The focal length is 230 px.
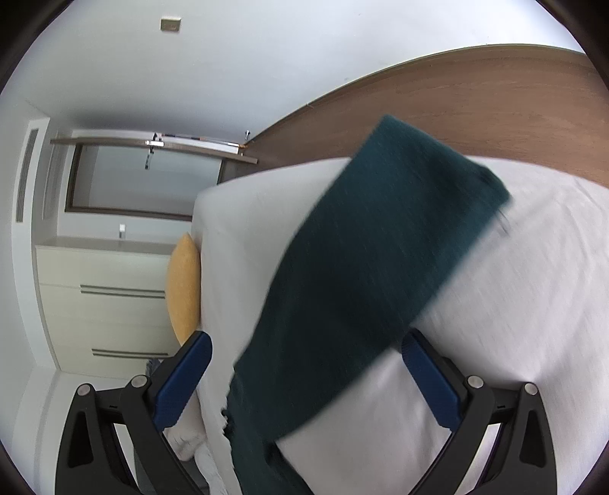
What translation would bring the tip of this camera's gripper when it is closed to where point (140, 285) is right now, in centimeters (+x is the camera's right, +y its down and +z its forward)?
(-163.0, 18.4, 178.5)

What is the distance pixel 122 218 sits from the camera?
2.064 m

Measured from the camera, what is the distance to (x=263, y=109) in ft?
5.501

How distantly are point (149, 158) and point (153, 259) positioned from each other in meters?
2.001

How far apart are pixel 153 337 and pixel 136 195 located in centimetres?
218.3

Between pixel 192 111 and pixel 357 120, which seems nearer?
pixel 357 120

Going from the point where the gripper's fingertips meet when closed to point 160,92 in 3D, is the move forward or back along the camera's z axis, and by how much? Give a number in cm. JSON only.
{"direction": "forward", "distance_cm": 112.0}

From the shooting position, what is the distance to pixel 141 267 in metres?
1.905

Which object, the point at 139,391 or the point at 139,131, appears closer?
the point at 139,391

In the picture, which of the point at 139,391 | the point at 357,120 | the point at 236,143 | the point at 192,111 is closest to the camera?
the point at 139,391

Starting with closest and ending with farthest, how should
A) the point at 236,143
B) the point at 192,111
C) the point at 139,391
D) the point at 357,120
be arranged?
the point at 139,391 < the point at 357,120 < the point at 192,111 < the point at 236,143

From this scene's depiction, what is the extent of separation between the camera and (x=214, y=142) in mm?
2371

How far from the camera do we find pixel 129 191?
8.898 ft

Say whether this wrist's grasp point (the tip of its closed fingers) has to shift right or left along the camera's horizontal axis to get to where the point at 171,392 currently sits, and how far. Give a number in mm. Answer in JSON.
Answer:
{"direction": "left", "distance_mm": 53}

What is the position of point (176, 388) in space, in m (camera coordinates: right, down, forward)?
(-0.052, 0.051, 0.075)

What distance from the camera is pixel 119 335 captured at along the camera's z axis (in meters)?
1.813

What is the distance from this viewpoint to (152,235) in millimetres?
2285

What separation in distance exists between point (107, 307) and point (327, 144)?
2485 millimetres

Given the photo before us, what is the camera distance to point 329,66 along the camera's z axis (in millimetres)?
1072

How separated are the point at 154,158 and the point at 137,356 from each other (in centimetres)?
283.8

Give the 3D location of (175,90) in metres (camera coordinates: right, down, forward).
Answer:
(-1.026, -1.386, 1.277)

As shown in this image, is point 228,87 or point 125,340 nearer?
point 228,87

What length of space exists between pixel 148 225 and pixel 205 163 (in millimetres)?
1483

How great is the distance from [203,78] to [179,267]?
1.489 meters

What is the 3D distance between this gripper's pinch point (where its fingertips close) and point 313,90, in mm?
1776

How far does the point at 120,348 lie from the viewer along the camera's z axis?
1.821m

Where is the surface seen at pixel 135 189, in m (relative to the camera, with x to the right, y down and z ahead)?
(-2.563, -1.130, 2.755)
